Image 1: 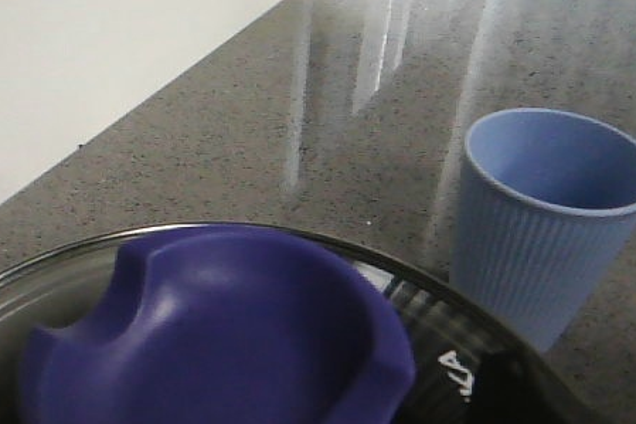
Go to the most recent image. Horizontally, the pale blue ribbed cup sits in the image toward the right.
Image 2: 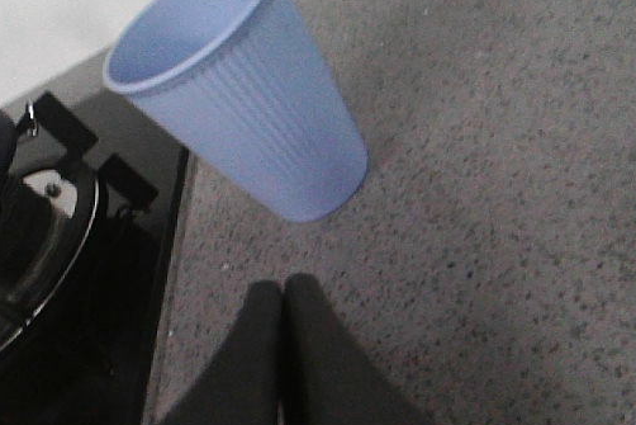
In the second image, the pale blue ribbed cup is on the left.
